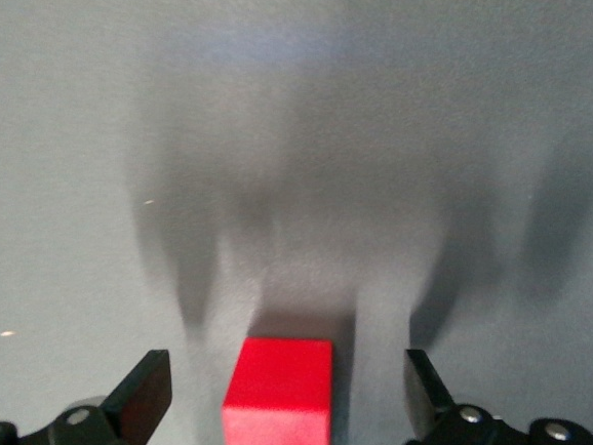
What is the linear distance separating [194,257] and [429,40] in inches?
4.19

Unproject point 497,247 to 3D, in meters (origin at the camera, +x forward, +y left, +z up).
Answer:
(0.135, -0.070, -0.009)

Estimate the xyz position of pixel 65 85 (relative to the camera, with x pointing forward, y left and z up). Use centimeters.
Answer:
(13.0, 7.5, 4.5)

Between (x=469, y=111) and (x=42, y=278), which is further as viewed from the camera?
(x=42, y=278)

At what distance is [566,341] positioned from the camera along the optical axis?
5.70 inches

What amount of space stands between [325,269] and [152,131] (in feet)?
0.249

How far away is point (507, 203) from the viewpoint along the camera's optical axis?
130 mm

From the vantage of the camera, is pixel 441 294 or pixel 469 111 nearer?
pixel 469 111

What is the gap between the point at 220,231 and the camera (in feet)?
0.466

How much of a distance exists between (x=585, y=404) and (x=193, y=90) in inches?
7.40

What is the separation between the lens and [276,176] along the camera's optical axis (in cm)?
13.4

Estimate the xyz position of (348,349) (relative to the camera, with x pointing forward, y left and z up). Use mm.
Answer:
(154, -20, -49)

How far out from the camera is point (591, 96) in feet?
0.384

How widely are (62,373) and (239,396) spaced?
0.093 meters

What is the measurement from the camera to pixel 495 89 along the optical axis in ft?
0.391

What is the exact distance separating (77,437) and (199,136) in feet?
0.298

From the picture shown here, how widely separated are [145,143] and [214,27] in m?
0.044

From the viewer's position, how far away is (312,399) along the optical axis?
4.91 inches

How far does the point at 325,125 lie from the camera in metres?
0.127

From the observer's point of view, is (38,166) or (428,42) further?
(38,166)

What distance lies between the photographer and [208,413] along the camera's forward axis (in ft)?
0.559
